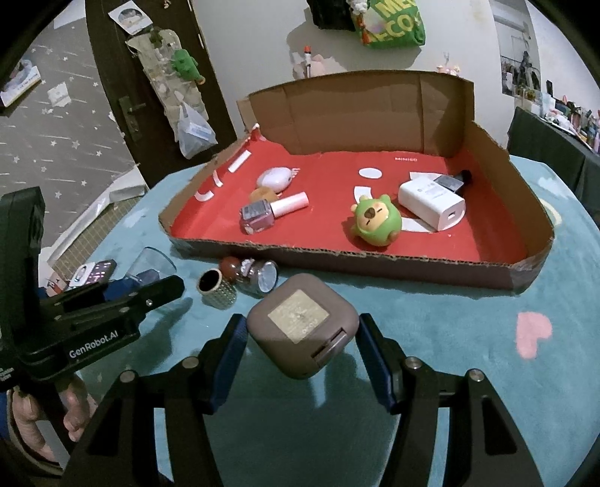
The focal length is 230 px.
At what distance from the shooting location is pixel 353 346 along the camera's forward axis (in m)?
0.146

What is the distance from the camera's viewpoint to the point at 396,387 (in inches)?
2.55

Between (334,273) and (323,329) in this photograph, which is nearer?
(323,329)

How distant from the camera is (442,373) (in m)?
0.069

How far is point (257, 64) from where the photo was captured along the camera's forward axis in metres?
1.004

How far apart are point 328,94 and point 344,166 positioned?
122 millimetres

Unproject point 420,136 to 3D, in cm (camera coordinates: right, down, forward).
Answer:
(18.5, -19.1, 28.2)

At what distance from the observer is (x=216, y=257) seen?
9.14 inches

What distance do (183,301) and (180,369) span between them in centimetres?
15.8

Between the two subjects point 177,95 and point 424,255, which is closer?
point 424,255

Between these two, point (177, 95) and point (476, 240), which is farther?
point (177, 95)

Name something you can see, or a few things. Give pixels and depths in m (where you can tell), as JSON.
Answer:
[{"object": "pink nail polish bottle", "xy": [272, 210], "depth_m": 0.248}, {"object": "studded gold ring-tube", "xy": [218, 287]}, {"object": "white charger", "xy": [431, 204], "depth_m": 0.184}, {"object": "dark door", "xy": [150, 94], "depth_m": 0.755}, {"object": "brown square case", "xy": [302, 330], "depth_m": 0.105}, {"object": "pink oval case", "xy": [276, 176], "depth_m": 0.289}]

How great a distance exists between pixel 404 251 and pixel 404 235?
20mm

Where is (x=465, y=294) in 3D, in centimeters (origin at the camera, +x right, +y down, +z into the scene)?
(12.9, 2.7, 14.6)

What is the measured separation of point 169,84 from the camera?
799 millimetres

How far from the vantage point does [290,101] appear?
31.0 centimetres

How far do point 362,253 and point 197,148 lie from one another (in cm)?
124.9

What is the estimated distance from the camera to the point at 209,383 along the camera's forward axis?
0.219 ft
